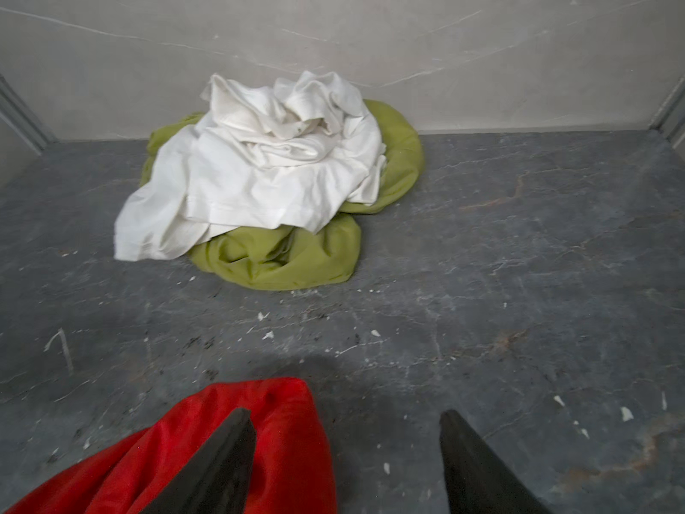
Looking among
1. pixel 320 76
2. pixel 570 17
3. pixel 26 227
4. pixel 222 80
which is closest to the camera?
pixel 222 80

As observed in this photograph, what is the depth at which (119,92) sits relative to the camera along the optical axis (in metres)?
0.56

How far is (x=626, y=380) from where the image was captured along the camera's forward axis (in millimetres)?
240

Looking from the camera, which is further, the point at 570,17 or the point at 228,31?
the point at 228,31

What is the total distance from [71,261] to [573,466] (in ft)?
1.97

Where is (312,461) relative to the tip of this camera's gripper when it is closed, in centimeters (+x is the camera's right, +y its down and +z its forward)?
(-1.8, 6.4, 7.7)

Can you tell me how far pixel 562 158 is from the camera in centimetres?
40.5

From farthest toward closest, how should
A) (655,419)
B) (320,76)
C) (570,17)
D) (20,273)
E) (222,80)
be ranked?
(20,273) > (570,17) > (320,76) > (222,80) > (655,419)

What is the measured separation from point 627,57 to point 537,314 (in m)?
0.39

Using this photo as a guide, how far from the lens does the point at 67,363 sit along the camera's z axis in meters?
0.31

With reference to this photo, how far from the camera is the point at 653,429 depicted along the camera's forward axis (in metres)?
0.22

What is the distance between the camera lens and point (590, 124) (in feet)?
1.53

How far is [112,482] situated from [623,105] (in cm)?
71.5

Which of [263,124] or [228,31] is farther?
[228,31]

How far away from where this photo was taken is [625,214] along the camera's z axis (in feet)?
1.11

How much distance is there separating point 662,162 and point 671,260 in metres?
0.17

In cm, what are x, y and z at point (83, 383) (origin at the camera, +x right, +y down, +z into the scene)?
(-26.6, 12.1, 29.8)

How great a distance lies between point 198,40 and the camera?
465 mm

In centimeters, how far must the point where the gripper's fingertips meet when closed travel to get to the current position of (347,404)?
17.7

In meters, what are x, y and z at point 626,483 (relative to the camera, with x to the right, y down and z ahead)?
(0.205, 0.152, 0.204)

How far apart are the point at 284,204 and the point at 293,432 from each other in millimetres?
188

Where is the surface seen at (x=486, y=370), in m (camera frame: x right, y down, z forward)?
(0.131, 0.096, 0.258)

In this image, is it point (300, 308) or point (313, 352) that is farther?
point (300, 308)

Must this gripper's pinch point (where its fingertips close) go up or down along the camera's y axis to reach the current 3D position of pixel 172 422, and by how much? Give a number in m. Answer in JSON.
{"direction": "down", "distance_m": 0.051}

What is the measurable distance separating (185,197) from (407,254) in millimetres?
245

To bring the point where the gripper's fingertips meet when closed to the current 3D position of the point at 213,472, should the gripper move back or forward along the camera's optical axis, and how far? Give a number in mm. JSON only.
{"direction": "back", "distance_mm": 27}

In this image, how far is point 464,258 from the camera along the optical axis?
0.33 metres
